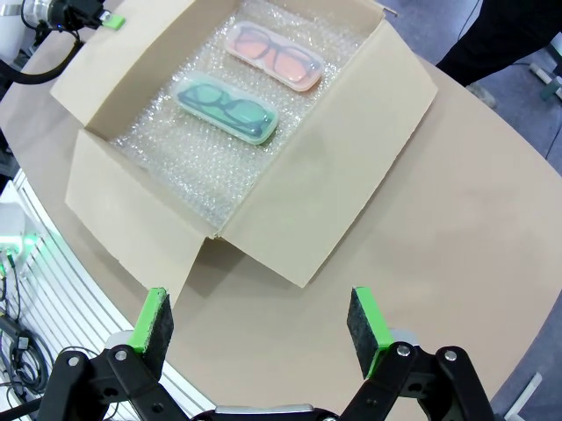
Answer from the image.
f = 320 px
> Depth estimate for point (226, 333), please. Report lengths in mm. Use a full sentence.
Point (226, 333) is at a depth of 403 mm.
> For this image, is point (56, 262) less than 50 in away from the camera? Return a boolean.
true
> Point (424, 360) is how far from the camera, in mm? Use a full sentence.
Relative to the camera, point (424, 360) sits at a depth of 96 mm.
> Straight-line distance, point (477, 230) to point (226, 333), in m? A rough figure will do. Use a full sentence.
Point (477, 230) and point (226, 333) are 0.37 m apart.
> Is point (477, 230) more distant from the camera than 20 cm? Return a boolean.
true
